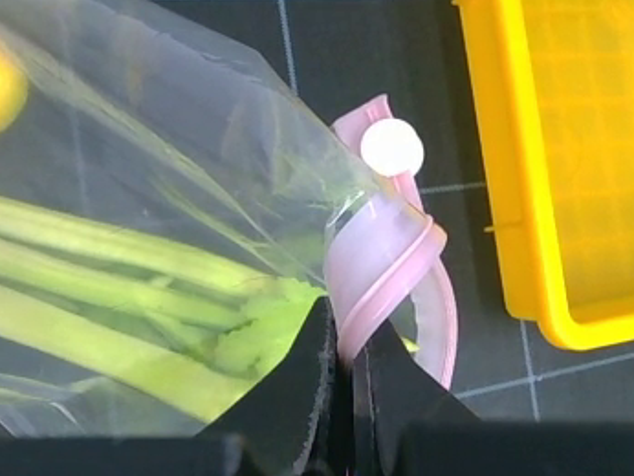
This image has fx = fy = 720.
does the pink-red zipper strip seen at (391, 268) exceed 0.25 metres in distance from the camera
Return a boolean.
False

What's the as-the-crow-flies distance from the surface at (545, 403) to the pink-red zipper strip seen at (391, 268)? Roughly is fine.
0.29 metres

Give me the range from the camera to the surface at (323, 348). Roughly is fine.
0.12 metres

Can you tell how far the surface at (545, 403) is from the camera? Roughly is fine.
0.38 metres

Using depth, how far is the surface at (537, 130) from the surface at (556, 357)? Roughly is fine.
0.13 metres

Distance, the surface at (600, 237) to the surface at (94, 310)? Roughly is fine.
0.27 metres

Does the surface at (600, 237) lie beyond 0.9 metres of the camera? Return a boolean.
False

